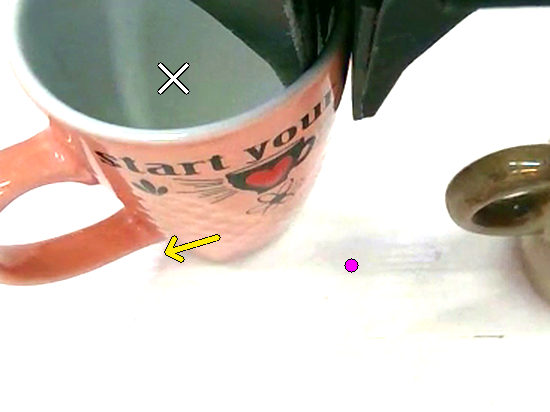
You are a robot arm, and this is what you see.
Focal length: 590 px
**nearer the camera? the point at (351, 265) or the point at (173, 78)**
the point at (173, 78)

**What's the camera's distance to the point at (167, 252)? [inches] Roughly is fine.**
approximately 8 in

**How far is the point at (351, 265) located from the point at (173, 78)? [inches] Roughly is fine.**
approximately 3 in

